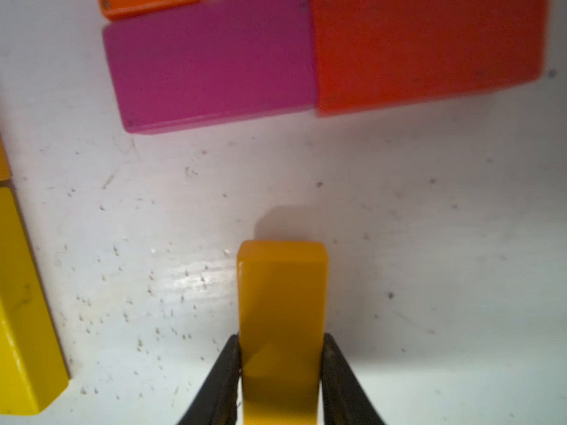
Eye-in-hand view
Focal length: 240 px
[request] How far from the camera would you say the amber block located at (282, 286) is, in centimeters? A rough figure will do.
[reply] 8 cm
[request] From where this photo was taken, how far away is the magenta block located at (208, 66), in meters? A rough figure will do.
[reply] 0.07 m
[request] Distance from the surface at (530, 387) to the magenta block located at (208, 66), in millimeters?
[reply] 168 mm
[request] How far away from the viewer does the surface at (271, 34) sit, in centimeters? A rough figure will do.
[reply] 7 cm
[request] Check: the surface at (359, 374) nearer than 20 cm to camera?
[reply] yes
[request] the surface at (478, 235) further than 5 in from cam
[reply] no
